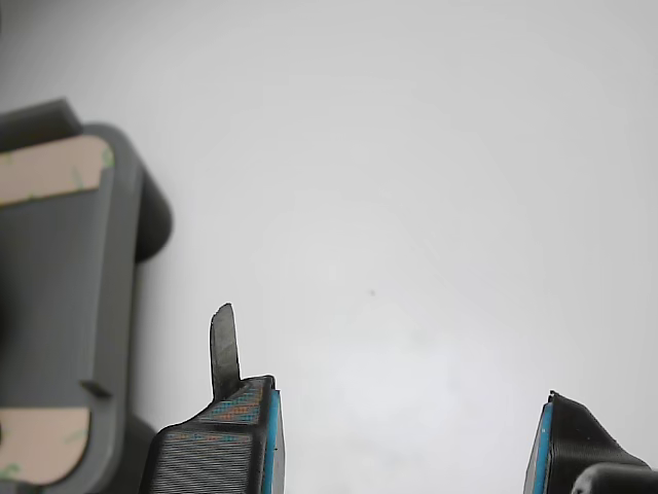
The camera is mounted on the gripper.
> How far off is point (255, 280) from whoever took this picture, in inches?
About 12.4 in.
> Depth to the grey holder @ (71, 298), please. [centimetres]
About 26.5 cm.
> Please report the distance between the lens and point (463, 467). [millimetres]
About 269 mm.
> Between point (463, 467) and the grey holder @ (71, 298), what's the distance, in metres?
About 0.170 m.
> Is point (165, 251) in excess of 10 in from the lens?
Yes.
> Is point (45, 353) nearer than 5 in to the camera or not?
No.
